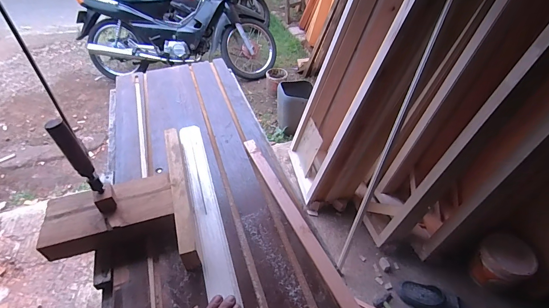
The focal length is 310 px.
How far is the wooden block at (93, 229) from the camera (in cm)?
63.6
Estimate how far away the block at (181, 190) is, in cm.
67.0
